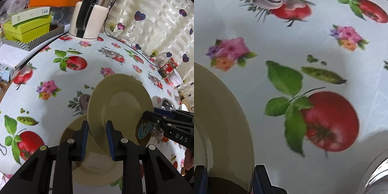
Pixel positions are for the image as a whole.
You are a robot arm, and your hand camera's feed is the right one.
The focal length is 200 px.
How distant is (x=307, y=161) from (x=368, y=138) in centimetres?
7.5

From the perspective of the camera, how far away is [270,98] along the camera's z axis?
0.214m

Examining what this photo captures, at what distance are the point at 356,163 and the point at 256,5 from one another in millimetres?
258

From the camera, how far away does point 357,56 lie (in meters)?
0.266

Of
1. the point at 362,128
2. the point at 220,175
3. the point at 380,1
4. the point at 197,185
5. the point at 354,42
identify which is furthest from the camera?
the point at 380,1

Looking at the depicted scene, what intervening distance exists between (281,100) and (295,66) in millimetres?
49

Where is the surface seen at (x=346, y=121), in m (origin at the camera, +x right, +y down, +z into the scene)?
(0.061, 0.024, 0.215)

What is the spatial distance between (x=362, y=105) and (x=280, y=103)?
0.097 meters

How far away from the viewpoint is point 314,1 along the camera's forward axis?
31.8 cm

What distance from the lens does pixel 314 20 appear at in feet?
0.947

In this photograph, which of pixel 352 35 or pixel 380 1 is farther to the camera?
pixel 380 1

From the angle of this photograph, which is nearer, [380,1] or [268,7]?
[268,7]

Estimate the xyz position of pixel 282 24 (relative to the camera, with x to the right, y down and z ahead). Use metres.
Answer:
(-0.007, -0.103, 0.275)

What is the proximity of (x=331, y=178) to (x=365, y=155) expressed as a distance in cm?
4.6

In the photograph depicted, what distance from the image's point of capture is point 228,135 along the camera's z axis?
0.118 meters

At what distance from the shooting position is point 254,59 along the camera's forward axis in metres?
0.237

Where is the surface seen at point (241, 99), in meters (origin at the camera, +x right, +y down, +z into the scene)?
(-0.052, 0.003, 0.209)

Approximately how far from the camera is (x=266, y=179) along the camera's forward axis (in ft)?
0.327

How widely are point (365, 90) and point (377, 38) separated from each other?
111mm

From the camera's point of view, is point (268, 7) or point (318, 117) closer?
point (318, 117)

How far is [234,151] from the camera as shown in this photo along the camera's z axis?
0.377 feet

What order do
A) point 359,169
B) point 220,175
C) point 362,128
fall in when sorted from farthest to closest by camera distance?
1. point 362,128
2. point 359,169
3. point 220,175

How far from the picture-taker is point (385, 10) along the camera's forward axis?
0.350 meters
